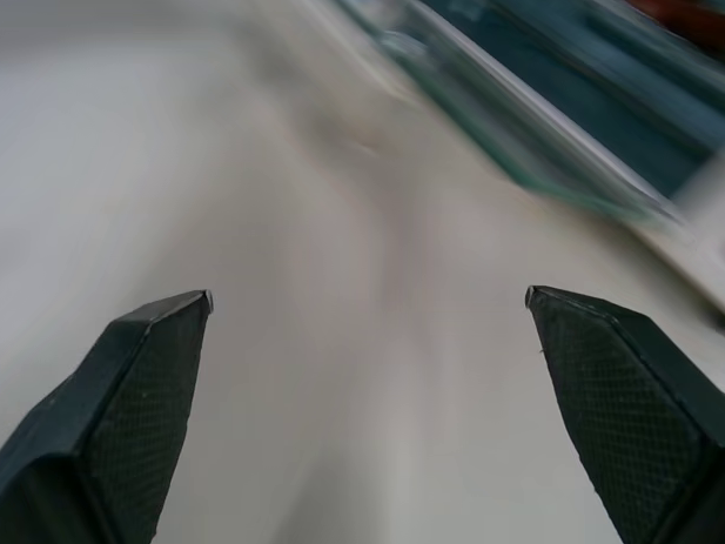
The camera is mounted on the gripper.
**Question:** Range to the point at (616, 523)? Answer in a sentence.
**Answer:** Seen from the camera, the point at (616, 523) lies at a depth of 7.0 centimeters.

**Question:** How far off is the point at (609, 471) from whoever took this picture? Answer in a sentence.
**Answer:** Looking through the camera, the point at (609, 471) is about 7.2 centimeters away.

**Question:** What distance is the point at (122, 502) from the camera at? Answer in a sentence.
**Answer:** From the viewpoint of this photo, the point at (122, 502) is 6.1 centimeters away.

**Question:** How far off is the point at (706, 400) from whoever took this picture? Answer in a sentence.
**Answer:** Seen from the camera, the point at (706, 400) lies at a depth of 6.1 centimeters.

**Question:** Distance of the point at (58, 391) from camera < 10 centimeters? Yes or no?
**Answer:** yes

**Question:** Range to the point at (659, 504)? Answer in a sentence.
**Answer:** The point at (659, 504) appears at a camera distance of 6.2 centimeters.

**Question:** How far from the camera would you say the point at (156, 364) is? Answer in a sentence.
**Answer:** The range from the camera to the point at (156, 364) is 7.2 centimeters.

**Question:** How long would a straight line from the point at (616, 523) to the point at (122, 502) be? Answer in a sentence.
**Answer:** The direct distance between the point at (616, 523) and the point at (122, 502) works out to 7.1 centimeters.

